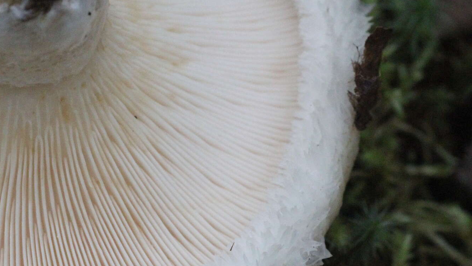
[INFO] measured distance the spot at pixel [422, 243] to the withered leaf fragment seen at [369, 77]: 2.3 inches.
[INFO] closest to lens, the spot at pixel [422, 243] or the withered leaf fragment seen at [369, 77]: The withered leaf fragment seen at [369, 77].
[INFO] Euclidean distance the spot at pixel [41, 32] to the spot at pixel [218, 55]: 1.5 inches.
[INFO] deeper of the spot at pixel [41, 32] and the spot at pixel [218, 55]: The spot at pixel [218, 55].
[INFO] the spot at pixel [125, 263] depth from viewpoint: 6.0 inches.
